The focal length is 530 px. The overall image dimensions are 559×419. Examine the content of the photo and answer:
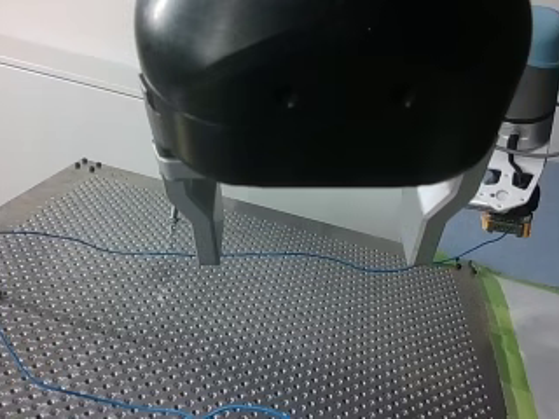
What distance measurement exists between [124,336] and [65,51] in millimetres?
1361

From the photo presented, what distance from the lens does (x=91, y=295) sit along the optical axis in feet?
2.281

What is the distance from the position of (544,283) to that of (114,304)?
0.824 meters

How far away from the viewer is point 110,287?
2.370 feet

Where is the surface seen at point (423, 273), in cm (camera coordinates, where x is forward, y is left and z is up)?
(96.0, -26.1, -11.6)

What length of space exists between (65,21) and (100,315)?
4.411ft

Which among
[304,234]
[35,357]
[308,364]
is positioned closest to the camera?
[35,357]

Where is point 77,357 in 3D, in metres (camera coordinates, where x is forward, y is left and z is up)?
(0.592, 0.227, -0.166)

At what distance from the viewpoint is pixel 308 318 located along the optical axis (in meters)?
0.754

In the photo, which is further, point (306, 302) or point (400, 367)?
point (306, 302)

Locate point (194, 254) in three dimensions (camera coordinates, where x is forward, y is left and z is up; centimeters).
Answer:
(85.0, 13.6, -7.2)

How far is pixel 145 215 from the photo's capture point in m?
0.930

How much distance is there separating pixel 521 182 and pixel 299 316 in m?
0.342

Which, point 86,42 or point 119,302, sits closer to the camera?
point 119,302

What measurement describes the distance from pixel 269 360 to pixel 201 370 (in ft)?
0.294

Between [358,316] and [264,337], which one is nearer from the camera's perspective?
[264,337]

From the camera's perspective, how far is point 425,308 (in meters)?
0.851

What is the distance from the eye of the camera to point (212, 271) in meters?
0.815

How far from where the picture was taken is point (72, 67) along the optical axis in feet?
5.197

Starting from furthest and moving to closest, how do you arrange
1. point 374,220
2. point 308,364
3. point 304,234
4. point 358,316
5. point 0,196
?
point 0,196, point 374,220, point 304,234, point 358,316, point 308,364

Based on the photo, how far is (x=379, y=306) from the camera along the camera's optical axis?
0.825 metres

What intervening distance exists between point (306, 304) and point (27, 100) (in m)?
1.178

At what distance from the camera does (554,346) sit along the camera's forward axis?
84.3cm
